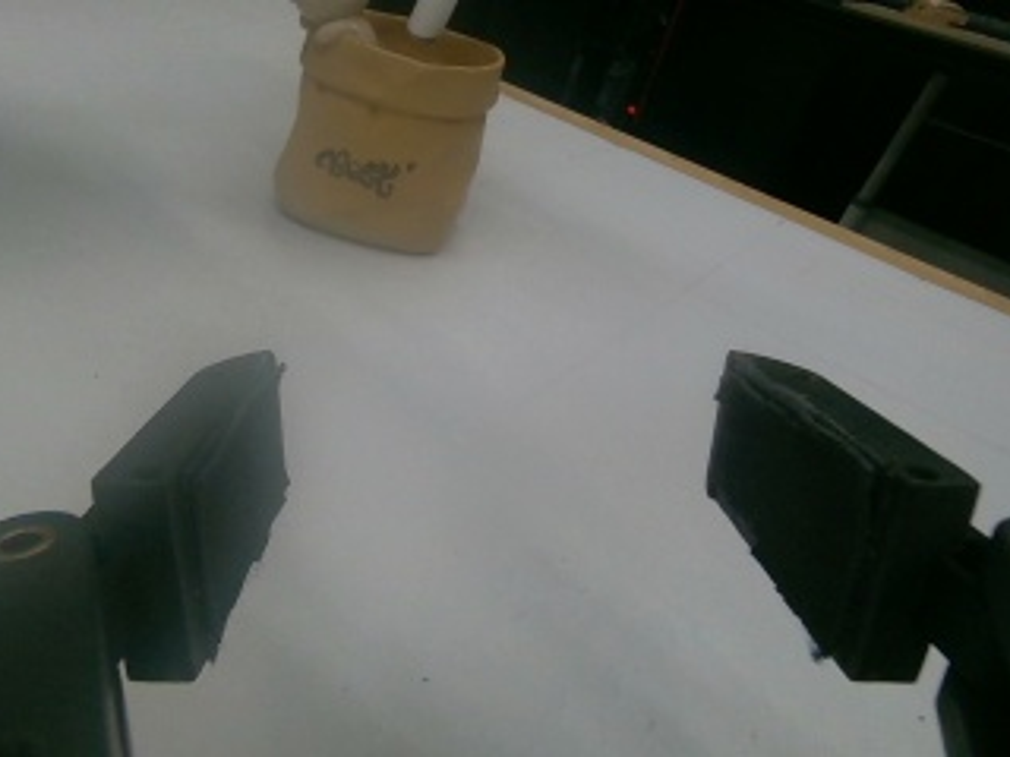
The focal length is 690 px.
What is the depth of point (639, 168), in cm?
43.8
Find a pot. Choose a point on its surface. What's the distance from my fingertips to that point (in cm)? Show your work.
Where the fingertips would meet: at (498, 417), depth ~ 11.2 cm
Pot: at (386, 134), depth ~ 25.6 cm
Ahead = object depth - fingertip depth = 25.6 - 11.2 = 14.4 cm
Right of the fingertips ~ -3.0 cm
Down from the fingertips ~ -9.8 cm
Straight-line distance = sqrt(ahead**2 + right**2 + down**2) = sqrt(14.4**2 + (-3.0)**2 + (-9.8)**2) = 17.7 cm
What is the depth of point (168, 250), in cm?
25.5
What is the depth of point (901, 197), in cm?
143.3
